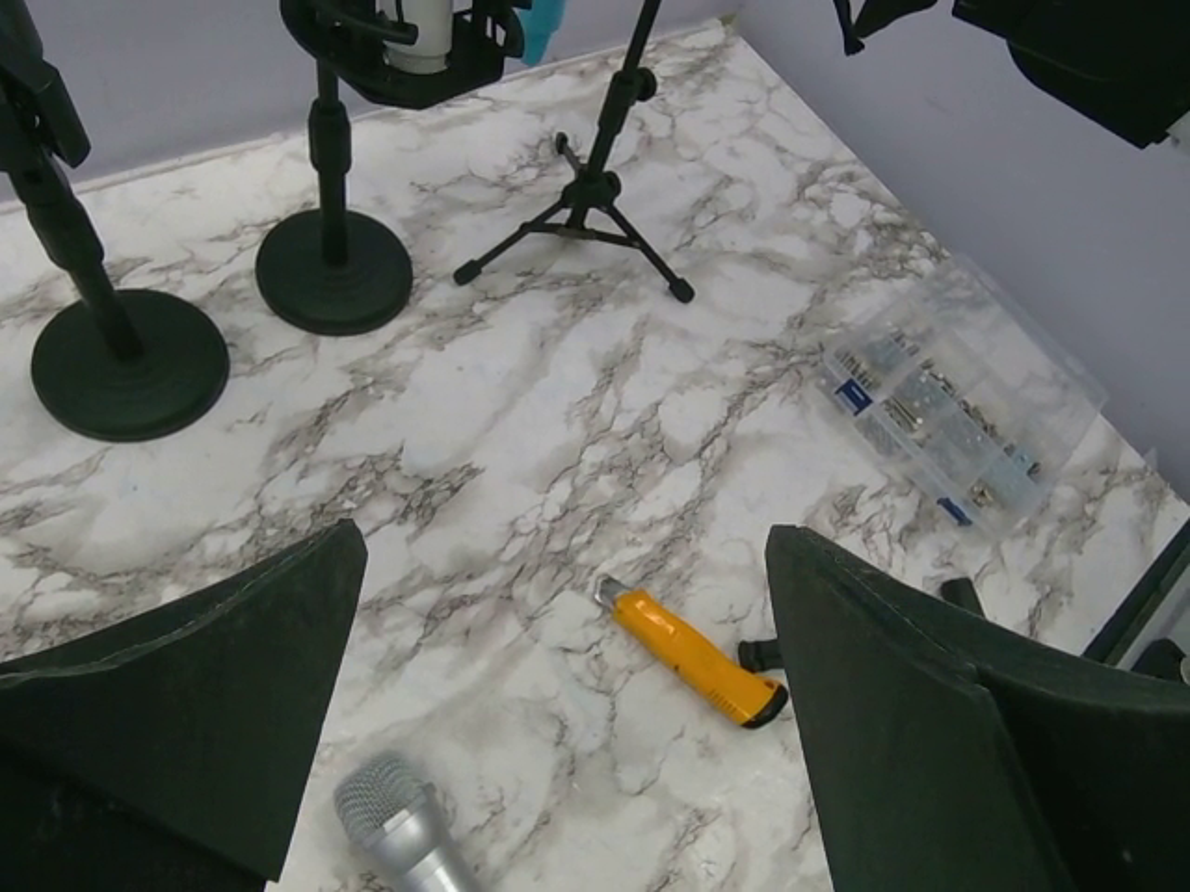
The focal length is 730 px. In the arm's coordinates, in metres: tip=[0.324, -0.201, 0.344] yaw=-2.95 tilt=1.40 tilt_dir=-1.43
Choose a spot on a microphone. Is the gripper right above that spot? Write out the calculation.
Microphone: at (391, 813)
Where the gripper would land: (445, 754)
Offset right in the picture ~ -0.027 m
Offset up in the picture ~ -0.034 m
Picture right, in the arm's axes = (cos(yaw), sin(yaw)) = (cos(-2.95), sin(-2.95)) = (-0.982, -0.190)
Picture up, in the arm's axes = (-sin(yaw), cos(yaw)) = (0.190, -0.982)
Move = offset right * picture right + offset up * picture up = -0.027 * (-0.982, -0.190) + (-0.034) * (0.190, -0.982) = (0.020, 0.039) m
Goal = tip + move = (0.324, -0.201) + (0.020, 0.039) = (0.344, -0.162) m
Length of the move = sqrt(0.020**2 + 0.039**2) = 0.044 m
Lined up (within 0.02 m)? 0.044 >= 0.02, so no
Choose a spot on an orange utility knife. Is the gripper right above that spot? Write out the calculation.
Orange utility knife: at (750, 697)
Where the gripper would land: (445, 754)
Offset right in the picture ~ 0.186 m
Offset up in the picture ~ 0.035 m
Picture right, in the arm's axes = (cos(yaw), sin(yaw)) = (cos(-2.95), sin(-2.95)) = (-0.982, -0.190)
Picture up, in the arm's axes = (-sin(yaw), cos(yaw)) = (0.190, -0.982)
Move = offset right * picture right + offset up * picture up = 0.186 * (-0.982, -0.190) + 0.035 * (0.190, -0.982) = (-0.176, -0.070) m
Goal = tip + move = (0.324, -0.201) + (-0.176, -0.070) = (0.148, -0.271) m
Length of the move = sqrt((-0.176)**2 + (-0.070)**2) = 0.189 m
Lined up (within 0.02 m)? 0.189 >= 0.02, so no
